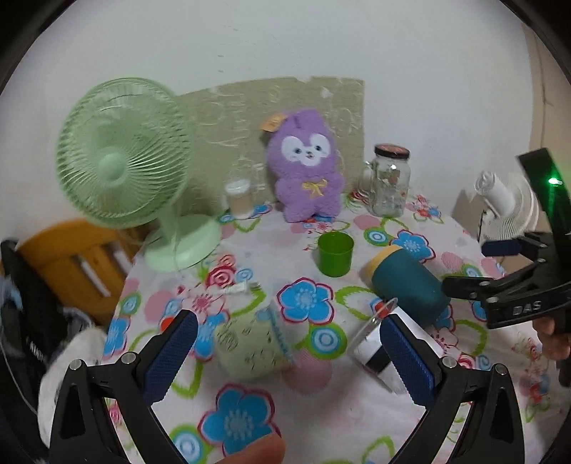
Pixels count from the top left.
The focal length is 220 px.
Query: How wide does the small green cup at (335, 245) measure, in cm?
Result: Looks like 4.6 cm.
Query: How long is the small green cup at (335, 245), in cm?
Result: around 6.7 cm
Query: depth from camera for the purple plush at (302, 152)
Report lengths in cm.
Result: Depth: 37.2 cm.
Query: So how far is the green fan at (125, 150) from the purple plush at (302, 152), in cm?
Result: 29.1 cm
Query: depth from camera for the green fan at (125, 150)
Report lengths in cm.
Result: About 18.7 cm.
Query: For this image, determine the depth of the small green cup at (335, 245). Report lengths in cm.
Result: That's 32.7 cm.
